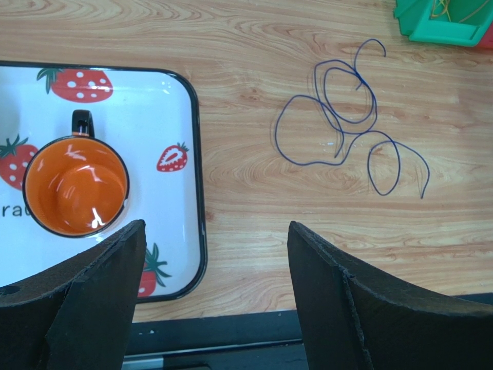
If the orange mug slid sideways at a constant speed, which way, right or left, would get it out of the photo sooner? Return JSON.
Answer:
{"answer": "left"}
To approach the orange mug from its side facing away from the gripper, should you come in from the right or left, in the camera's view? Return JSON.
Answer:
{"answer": "left"}
